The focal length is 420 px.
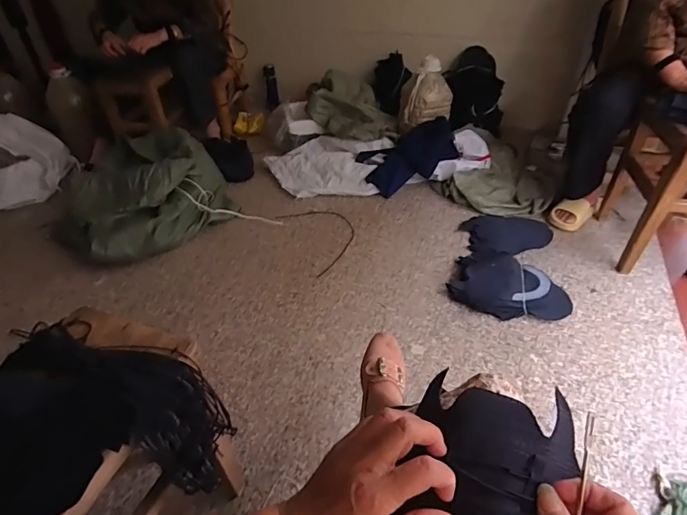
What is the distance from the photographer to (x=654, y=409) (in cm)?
92.9

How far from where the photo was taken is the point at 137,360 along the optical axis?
0.56m

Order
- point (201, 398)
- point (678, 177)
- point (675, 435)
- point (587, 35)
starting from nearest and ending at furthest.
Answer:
point (201, 398), point (675, 435), point (678, 177), point (587, 35)

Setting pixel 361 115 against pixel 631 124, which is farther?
pixel 361 115

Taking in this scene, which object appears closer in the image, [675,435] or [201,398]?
[201,398]

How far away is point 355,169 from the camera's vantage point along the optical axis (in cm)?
162.2

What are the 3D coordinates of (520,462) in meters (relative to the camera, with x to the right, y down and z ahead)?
(0.132, 0.154, 0.317)

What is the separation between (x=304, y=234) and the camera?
4.694ft

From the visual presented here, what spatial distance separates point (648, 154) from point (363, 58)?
1.38m

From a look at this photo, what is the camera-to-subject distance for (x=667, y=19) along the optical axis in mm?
1184

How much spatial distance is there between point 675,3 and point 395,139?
92.2cm

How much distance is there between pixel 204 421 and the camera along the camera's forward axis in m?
0.62

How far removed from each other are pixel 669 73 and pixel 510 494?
1350 millimetres

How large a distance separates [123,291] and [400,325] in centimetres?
79.5

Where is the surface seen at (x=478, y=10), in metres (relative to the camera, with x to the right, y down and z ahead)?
(0.644, -1.180, 2.055)

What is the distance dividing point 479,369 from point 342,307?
1.269 ft

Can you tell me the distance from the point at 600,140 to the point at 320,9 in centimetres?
151.1

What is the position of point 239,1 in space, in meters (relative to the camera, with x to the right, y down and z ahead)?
(-0.512, -1.257, 2.099)

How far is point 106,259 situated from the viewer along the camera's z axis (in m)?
1.19

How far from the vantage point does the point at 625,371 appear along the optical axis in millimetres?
1005

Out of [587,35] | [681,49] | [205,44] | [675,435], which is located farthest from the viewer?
[587,35]

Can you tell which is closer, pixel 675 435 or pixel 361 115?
pixel 675 435

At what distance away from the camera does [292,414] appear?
3.077 feet
